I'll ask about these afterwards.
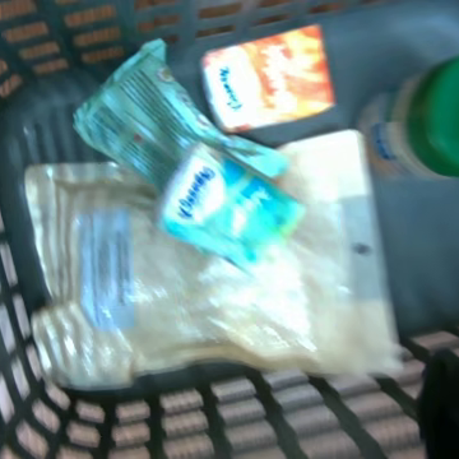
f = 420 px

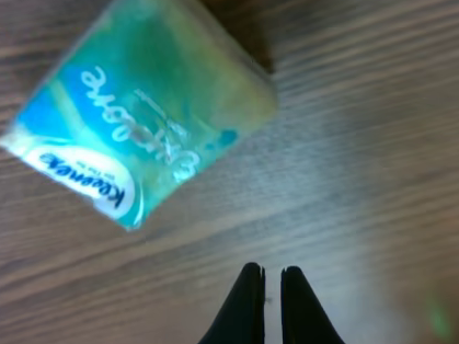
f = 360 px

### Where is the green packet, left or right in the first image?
left

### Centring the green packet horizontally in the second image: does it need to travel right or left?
right

